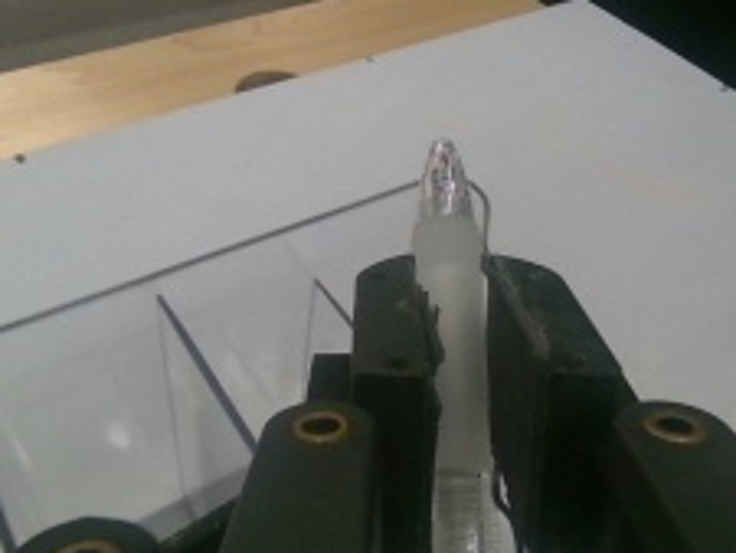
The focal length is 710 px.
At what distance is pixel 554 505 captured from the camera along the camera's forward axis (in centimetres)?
7.8

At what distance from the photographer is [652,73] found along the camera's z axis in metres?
0.461

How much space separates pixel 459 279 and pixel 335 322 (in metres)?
0.185

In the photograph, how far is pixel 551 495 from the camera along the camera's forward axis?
3.06 inches

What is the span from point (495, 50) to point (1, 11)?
1.674 m

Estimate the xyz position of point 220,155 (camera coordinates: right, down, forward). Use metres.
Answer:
(-0.071, -0.058, 0.346)

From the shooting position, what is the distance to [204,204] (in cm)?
31.9

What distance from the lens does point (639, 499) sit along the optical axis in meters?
0.065

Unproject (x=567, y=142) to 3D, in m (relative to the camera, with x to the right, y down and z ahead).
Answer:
(0.110, -0.074, 0.393)

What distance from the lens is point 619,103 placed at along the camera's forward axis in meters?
0.430

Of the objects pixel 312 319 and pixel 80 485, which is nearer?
pixel 80 485

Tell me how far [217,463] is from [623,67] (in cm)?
37.2

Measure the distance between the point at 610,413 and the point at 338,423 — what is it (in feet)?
0.096

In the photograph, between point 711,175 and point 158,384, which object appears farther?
point 711,175

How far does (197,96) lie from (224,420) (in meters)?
0.234

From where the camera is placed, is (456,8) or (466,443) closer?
(466,443)

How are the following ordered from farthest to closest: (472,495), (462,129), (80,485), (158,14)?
1. (158,14)
2. (462,129)
3. (80,485)
4. (472,495)

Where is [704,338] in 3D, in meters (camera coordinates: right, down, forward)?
(0.145, 0.027, 0.302)

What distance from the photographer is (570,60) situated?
45.8 cm

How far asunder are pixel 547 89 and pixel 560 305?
369 mm

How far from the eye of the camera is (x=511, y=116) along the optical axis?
0.404 meters

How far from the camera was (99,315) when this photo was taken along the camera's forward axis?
26.9 centimetres

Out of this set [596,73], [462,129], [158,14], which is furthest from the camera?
[158,14]
